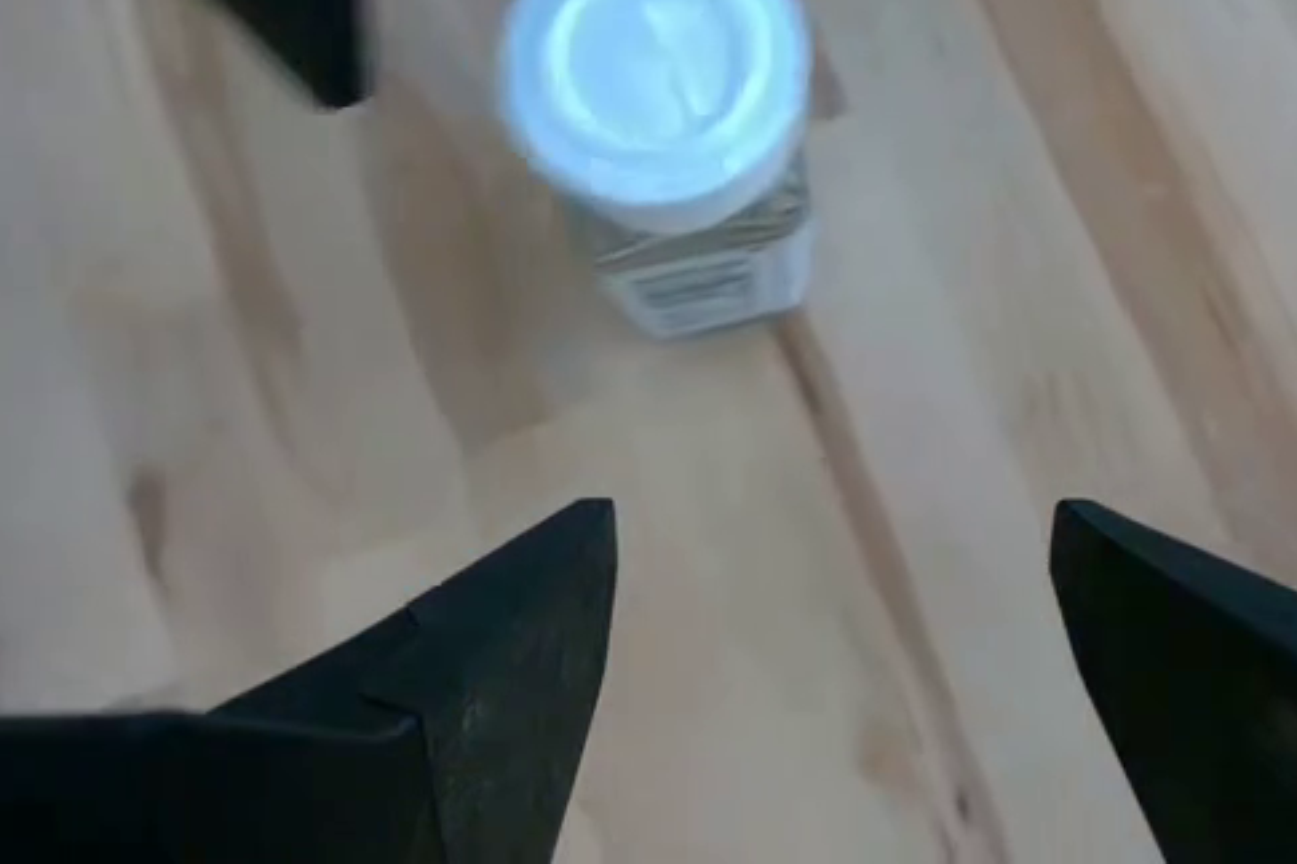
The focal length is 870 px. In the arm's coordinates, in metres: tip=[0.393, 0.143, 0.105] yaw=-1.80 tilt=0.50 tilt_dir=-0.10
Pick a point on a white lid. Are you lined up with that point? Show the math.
White lid: at (653, 65)
Where the gripper would land: (830, 517)
Gap right in the image ~ -0.027 m
Gap up in the image ~ 0.066 m
Image right, in the arm's axes = (cos(yaw), sin(yaw)) = (cos(-1.80), sin(-1.80)) = (-0.227, -0.974)
Image up, in the arm's axes = (-sin(yaw), cos(yaw)) = (0.974, -0.227)
Move = gap right * image right + gap up * image up = -0.027 * (-0.227, -0.974) + 0.066 * (0.974, -0.227) = (0.070, 0.011) m
Goal = tip + move = (0.393, 0.143) + (0.070, 0.011) = (0.463, 0.154) m
Distance to move = sqrt(0.070**2 + 0.011**2) = 0.071 m
Lined up (within 0.02 m)? 0.071 >= 0.02, so no
